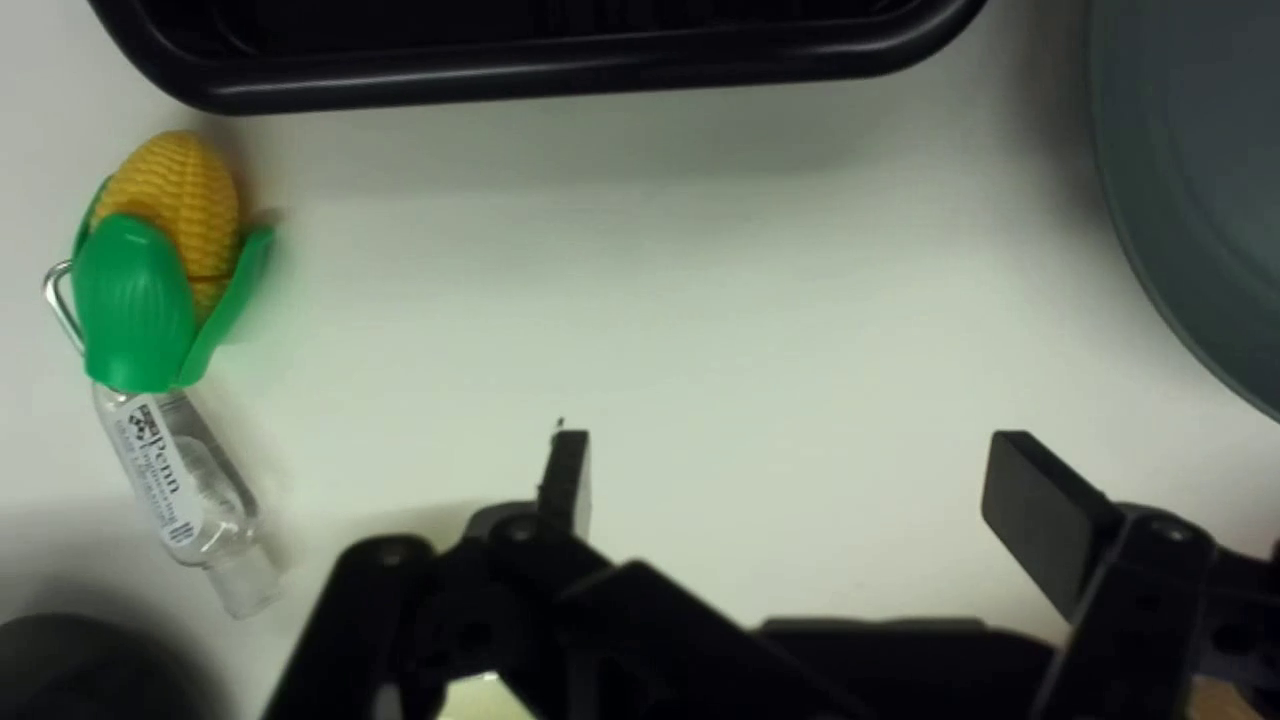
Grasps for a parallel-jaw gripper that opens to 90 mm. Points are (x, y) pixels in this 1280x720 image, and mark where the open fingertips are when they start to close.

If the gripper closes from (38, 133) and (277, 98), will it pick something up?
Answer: No

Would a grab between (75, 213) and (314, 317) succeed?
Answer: Yes

